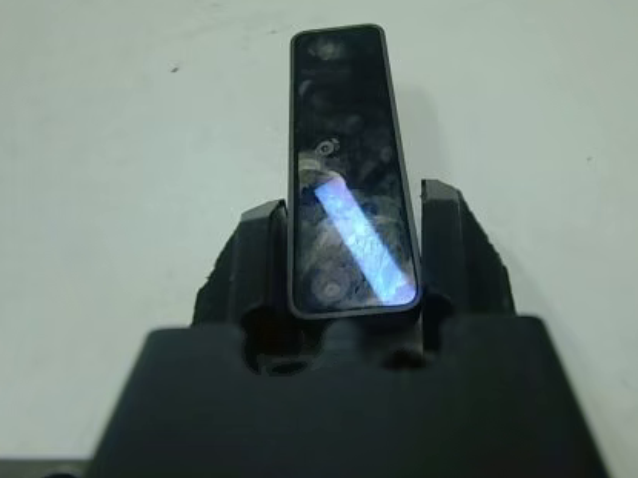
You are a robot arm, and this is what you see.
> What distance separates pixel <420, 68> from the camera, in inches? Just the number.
6.0
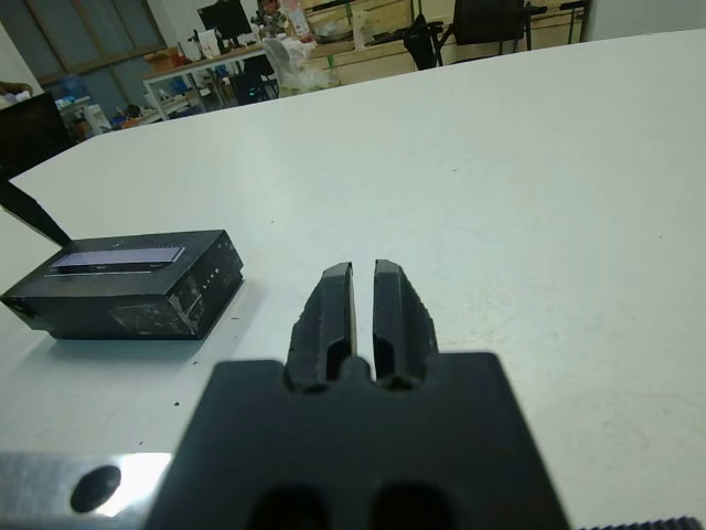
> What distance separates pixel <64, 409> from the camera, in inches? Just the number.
5.8
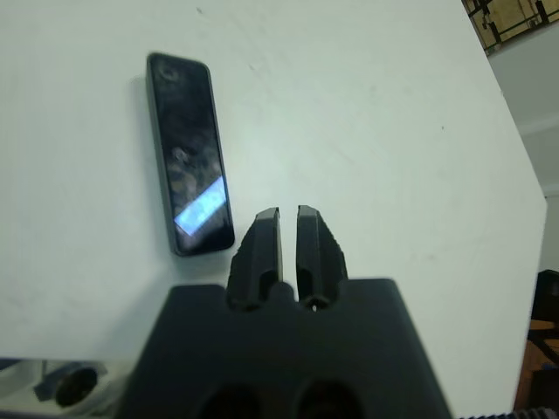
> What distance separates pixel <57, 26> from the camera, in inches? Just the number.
4.2
